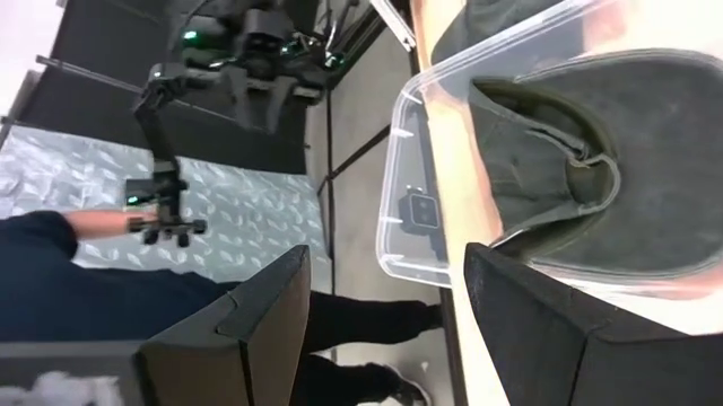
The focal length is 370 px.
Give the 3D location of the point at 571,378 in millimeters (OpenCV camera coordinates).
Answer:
(36, 30, 62)

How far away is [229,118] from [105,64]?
2.556 feet

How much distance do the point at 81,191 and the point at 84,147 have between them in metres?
0.274

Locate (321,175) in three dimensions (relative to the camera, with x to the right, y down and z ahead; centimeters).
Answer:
(-29.2, -20.6, 277.0)

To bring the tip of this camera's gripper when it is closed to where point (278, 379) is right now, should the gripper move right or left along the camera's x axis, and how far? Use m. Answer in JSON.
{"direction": "left", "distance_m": 0.027}

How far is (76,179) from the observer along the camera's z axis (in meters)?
1.788

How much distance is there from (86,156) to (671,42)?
230.5 centimetres

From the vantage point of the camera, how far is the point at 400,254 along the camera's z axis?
338mm

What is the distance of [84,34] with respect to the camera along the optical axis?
7.038 feet

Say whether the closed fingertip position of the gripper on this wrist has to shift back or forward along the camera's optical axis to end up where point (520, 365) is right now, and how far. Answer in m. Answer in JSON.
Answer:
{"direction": "back", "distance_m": 0.032}

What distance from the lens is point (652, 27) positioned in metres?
0.316

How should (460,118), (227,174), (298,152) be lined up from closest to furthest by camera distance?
(460,118), (227,174), (298,152)

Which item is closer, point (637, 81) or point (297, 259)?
point (297, 259)

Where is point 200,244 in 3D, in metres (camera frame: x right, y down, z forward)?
(-0.883, 0.230, 2.019)

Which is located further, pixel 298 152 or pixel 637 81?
pixel 298 152

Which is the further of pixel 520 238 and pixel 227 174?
pixel 227 174

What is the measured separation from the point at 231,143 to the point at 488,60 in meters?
2.462

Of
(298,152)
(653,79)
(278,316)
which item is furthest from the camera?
(298,152)

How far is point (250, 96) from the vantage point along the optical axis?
44.8 centimetres

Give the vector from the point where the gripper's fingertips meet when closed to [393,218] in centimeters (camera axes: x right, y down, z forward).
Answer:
(2.1, -0.4, 23.5)

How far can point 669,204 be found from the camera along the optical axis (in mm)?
249

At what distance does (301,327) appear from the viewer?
0.305 ft

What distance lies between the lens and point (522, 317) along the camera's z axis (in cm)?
7.5

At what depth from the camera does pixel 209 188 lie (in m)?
2.237

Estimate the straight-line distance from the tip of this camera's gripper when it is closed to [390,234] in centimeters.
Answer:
23.1

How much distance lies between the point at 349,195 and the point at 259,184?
24.61 inches

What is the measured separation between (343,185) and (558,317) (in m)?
2.417
